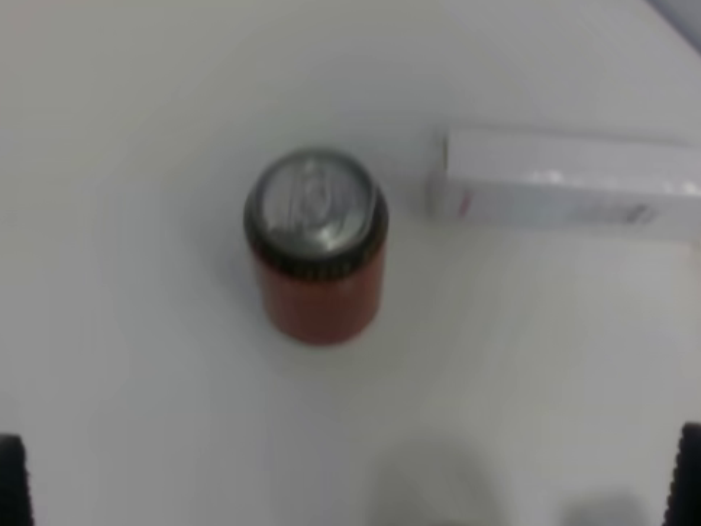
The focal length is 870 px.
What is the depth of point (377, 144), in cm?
51.8
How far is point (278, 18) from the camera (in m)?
0.553
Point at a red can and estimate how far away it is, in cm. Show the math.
Location: (315, 219)
Edge pixels: (251, 247), (384, 247)
Span in the image = 384 - 251 = 133 px
Real span: about 5.8 cm
Depth = focal length * real span / span in the image = 870 * 5.8 / 133 = 37.9 cm
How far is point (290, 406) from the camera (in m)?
0.450
